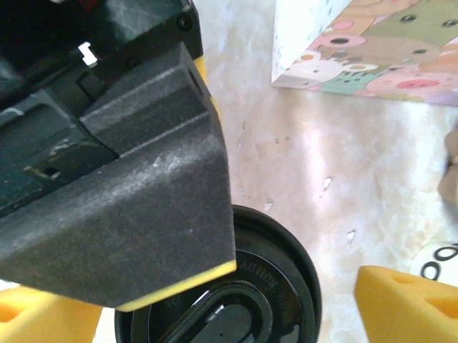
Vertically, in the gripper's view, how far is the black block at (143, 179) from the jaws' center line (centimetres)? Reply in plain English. Roughly 5.0 cm up.
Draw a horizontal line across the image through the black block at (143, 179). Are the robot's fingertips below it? Yes.
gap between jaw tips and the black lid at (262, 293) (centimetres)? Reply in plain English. The gap is 2.7 cm.
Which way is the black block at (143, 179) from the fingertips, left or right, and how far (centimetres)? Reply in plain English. Approximately 1.6 cm left.
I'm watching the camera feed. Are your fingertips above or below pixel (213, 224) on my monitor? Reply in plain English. In the picture, the fingertips are below pixel (213, 224).
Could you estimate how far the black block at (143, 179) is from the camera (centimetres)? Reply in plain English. The depth is 4.9 cm.
